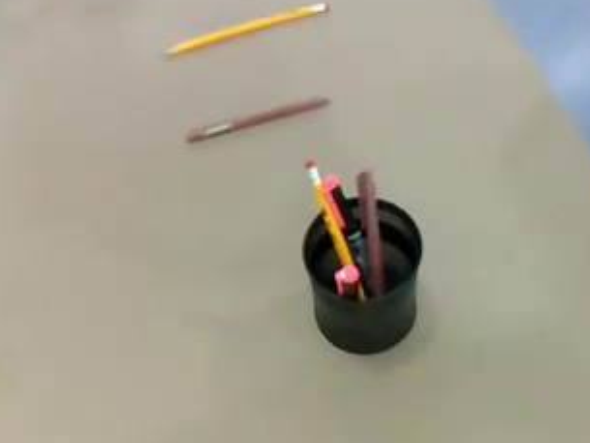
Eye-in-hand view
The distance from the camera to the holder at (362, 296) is 503 mm.
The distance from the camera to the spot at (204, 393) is 537 mm.
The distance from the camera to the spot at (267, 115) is 679 mm.
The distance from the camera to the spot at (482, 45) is 705 mm.
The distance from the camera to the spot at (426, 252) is 581 mm.
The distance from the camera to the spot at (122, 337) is 572 mm.
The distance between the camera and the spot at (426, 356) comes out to 532 mm.
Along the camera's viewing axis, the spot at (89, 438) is 528 mm out.
